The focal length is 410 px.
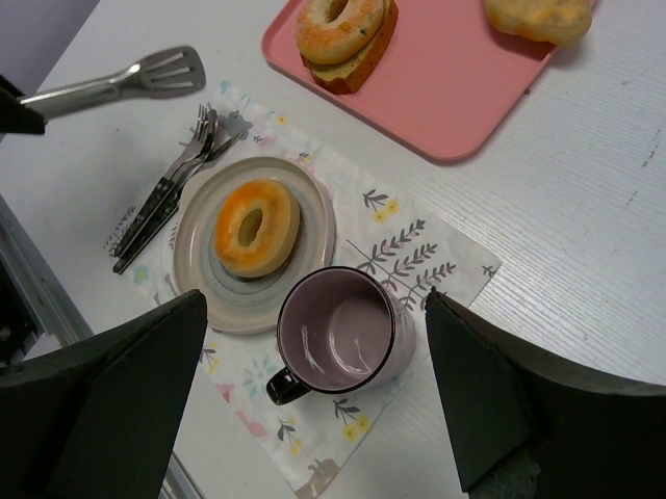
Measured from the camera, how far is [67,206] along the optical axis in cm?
58.2

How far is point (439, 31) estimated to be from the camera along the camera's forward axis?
0.410m

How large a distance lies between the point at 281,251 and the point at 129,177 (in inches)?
11.70

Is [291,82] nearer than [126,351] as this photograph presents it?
No

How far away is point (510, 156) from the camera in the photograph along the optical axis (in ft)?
1.162

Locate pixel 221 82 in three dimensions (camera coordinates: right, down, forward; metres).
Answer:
(-0.143, -0.221, 0.517)

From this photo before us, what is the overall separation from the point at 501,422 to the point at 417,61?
1.319 feet

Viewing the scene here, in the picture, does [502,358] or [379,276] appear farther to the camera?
[379,276]

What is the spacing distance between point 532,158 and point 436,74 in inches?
5.07

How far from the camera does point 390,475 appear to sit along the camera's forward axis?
327mm

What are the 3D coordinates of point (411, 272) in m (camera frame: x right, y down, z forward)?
(0.069, 0.015, 0.361)

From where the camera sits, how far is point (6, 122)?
0.345 meters

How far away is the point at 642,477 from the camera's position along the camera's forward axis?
0.174 feet

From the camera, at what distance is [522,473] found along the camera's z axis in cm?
7.8

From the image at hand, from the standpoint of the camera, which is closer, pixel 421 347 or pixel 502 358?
pixel 502 358

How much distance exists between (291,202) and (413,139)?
131 millimetres

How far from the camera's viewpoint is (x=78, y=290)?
0.527 metres

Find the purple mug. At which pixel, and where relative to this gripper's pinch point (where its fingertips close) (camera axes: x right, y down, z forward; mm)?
(343,327), offset (16, 48, 215)
